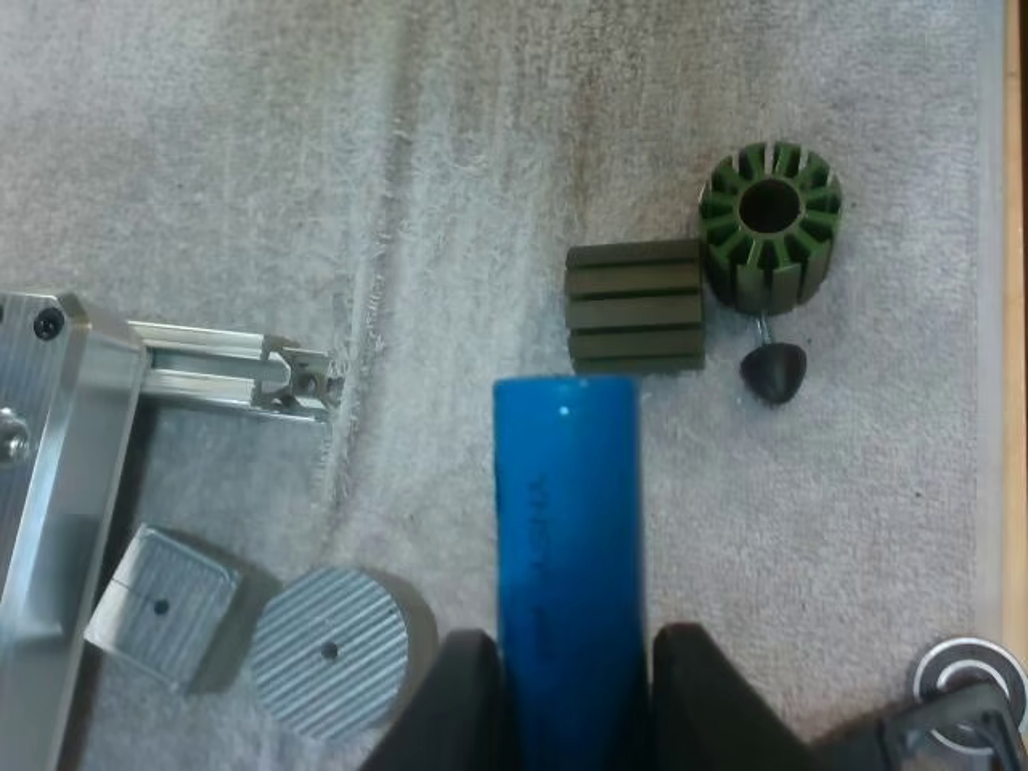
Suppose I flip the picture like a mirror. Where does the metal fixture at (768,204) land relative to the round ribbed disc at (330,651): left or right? left
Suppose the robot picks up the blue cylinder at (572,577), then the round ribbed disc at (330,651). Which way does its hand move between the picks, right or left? left
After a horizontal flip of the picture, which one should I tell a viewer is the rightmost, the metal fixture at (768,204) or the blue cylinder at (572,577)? the blue cylinder
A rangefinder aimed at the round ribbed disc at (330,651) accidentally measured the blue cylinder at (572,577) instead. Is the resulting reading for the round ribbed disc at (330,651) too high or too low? too low
